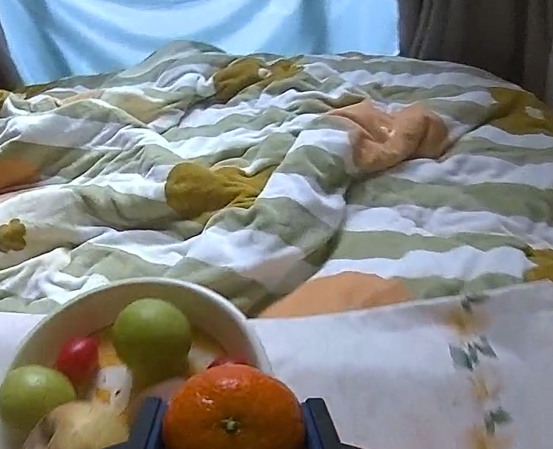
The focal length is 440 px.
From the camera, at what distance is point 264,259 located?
1.759 ft

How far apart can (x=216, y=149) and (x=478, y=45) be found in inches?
34.21

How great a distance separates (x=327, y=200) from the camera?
0.657 metres

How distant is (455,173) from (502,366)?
1.704 feet

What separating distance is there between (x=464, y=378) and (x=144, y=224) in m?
0.560

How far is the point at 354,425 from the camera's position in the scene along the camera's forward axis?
0.824 ft

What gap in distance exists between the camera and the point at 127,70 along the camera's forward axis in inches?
45.42

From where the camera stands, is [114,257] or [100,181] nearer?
[114,257]

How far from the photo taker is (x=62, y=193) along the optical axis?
714 millimetres

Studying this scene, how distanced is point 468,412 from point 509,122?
2.533ft

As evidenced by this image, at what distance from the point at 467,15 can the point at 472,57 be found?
0.443 feet

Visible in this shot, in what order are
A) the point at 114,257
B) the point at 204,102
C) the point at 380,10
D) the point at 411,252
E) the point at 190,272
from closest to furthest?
the point at 190,272 < the point at 411,252 < the point at 114,257 < the point at 204,102 < the point at 380,10

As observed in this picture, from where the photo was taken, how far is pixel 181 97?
985 mm

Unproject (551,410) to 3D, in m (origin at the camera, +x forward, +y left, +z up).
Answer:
(0.234, -0.191, -0.114)

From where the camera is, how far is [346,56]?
1.125 meters

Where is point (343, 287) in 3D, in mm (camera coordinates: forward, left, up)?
(517, -81, -74)

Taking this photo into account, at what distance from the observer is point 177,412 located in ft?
0.304

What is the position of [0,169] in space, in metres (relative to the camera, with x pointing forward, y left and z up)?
(0.784, 0.569, 0.138)

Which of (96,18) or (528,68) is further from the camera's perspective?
(96,18)

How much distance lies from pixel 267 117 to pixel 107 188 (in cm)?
36.1

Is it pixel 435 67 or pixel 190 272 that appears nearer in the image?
pixel 190 272

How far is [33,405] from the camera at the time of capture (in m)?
0.221

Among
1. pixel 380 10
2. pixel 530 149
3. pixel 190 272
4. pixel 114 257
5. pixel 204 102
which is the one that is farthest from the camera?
pixel 380 10
